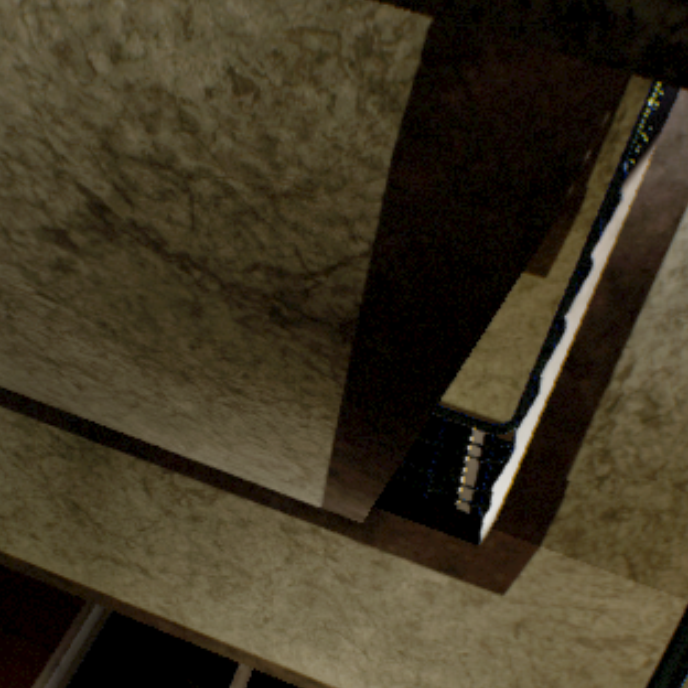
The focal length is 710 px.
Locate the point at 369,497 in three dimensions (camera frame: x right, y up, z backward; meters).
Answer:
(0.10, -0.67, -3.00)

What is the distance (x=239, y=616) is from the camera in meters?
4.62

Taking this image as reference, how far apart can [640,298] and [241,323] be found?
91.9 inches

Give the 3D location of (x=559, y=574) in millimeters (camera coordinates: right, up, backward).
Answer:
(1080, -1180, -3571)

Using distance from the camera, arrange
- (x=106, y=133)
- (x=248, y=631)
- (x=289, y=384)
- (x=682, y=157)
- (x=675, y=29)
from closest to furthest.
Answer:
(x=675, y=29) → (x=106, y=133) → (x=289, y=384) → (x=682, y=157) → (x=248, y=631)

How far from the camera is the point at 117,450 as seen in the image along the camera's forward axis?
3.95 metres

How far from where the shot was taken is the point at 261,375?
2.01m

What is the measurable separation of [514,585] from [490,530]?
0.43 meters

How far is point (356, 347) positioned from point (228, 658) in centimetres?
443

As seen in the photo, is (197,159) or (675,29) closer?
(675,29)

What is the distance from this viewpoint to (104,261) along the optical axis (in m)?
1.65

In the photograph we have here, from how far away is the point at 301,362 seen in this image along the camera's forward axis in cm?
180

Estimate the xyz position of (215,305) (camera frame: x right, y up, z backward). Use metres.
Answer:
(-0.31, 0.08, -1.66)

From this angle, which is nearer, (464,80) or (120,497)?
(464,80)

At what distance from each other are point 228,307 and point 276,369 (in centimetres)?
32

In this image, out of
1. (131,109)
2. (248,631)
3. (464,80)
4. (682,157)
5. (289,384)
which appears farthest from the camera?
(248,631)

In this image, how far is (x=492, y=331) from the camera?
7.00m

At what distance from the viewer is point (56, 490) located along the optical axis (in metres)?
4.35

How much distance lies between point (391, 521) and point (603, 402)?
118 centimetres

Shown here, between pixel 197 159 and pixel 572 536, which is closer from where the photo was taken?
pixel 197 159

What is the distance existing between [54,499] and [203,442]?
6.10 feet

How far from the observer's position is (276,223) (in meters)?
1.24

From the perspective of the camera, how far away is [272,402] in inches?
87.1
